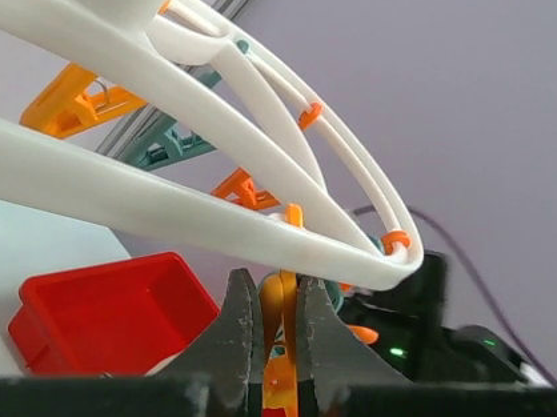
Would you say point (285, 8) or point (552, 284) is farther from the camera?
Point (285, 8).
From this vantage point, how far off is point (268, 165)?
0.14 metres.
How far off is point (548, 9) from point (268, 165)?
0.64 metres.
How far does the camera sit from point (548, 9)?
0.63 metres.
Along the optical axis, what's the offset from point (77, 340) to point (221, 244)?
-0.55 metres.
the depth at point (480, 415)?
0.03 metres.
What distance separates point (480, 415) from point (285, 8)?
0.79 metres.
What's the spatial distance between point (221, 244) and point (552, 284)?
0.66 metres.
